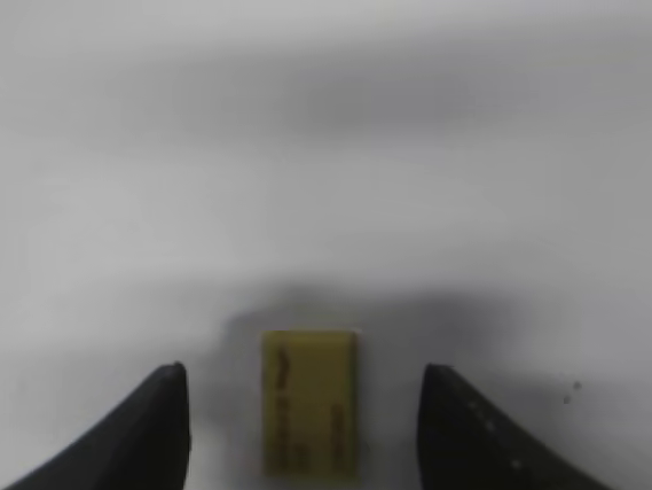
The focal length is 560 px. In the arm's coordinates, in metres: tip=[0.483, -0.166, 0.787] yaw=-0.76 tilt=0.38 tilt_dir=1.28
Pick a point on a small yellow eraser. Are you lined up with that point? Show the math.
Small yellow eraser: at (309, 401)
Spot straight below the gripper: (307, 389)
Gap right in the picture ≈ 0.001 m
Gap up in the picture ≈ -0.003 m
Picture right, in the arm's axes = (cos(yaw), sin(yaw)) = (cos(-0.76), sin(-0.76)) = (0.725, -0.689)
Picture up, in the arm's axes = (-sin(yaw), cos(yaw)) = (0.689, 0.725)
Move = gap right · picture right + gap up · picture up = 0.001 · (0.725, -0.689) + (-0.003) · (0.689, 0.725) = (-0.001, -0.003) m
Goal = tip + move = (0.483, -0.166) + (-0.001, -0.003) = (0.482, -0.169) m
Distance to move = √((-0.001)² + (-0.003)²) = 0.003 m
Lined up (within 0.02 m)? 0.003 < 0.02, so yes
